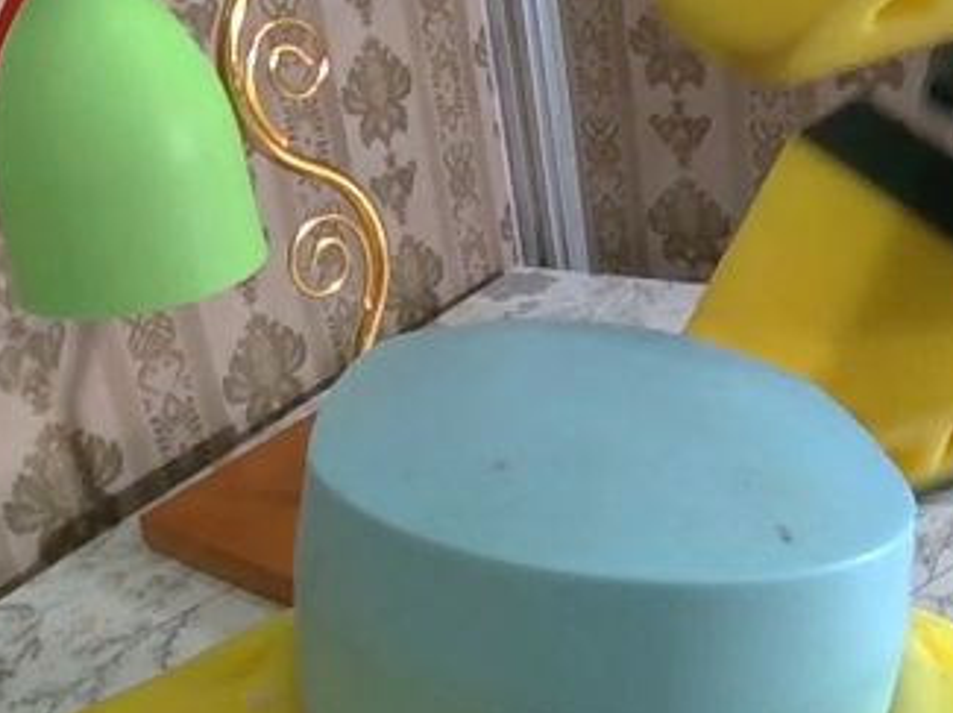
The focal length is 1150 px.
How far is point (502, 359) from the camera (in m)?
0.088
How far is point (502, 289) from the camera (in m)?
0.834
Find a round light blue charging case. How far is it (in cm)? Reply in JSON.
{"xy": [605, 570], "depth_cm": 5.6}
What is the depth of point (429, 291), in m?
0.811
